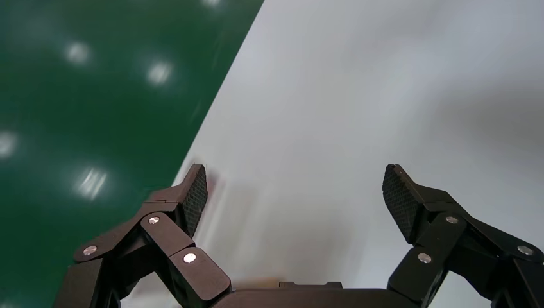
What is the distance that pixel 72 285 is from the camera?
0.078 m
